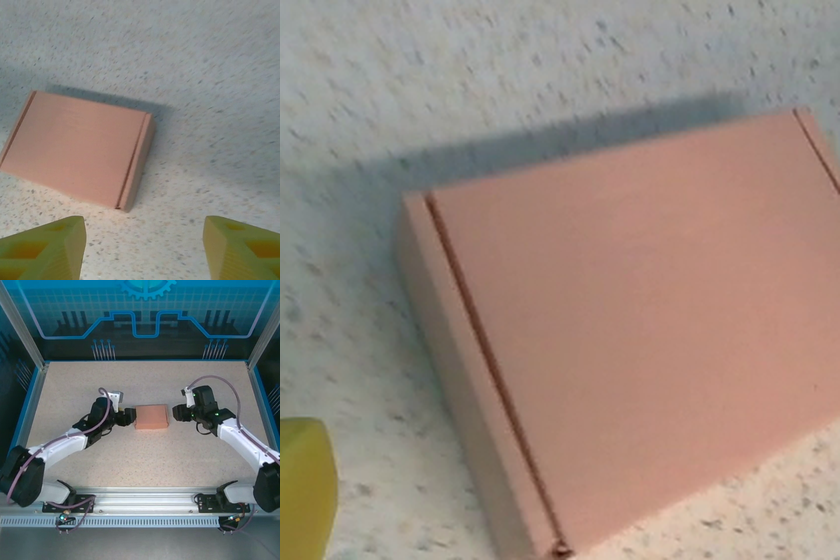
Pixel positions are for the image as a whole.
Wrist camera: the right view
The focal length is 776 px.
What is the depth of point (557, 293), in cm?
21.4
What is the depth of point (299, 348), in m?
0.22
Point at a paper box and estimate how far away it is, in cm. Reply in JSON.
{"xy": [662, 324], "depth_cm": 22.1}
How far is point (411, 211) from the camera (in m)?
0.21
